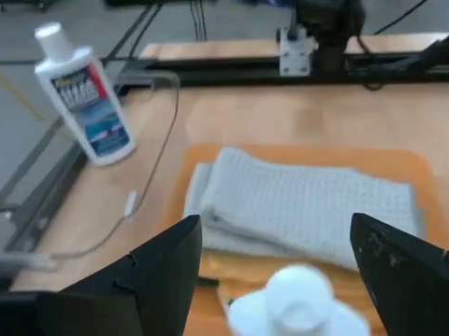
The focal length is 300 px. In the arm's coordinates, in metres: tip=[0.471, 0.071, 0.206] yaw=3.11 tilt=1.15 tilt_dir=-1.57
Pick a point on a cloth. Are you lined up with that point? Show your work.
Cloth: pixel (276, 209)
Where the gripper would land if lowered straight down: (276, 262)
Gap right in the image: about 0.005 m
Gap up in the image: about 0.102 m
Image right, in the arm's axes = (cos(yaw), sin(yaw)) = (cos(3.11), sin(3.11)) = (-1.000, 0.032)
Image up, in the arm's axes = (-sin(yaw), cos(yaw)) = (-0.032, -1.000)
Move = gap right * image right + gap up * image up = 0.005 * (-1.000, 0.032) + 0.102 * (-0.032, -1.000) = (-0.008, -0.102) m
Target = tip + move = (0.471, 0.071) + (-0.008, -0.102) = (0.463, -0.031) m
Distance to move = sqrt((-0.008)^2 + (-0.102)^2) = 0.102 m
Lined up (within 0.02 m)? 0.102 >= 0.02, so no
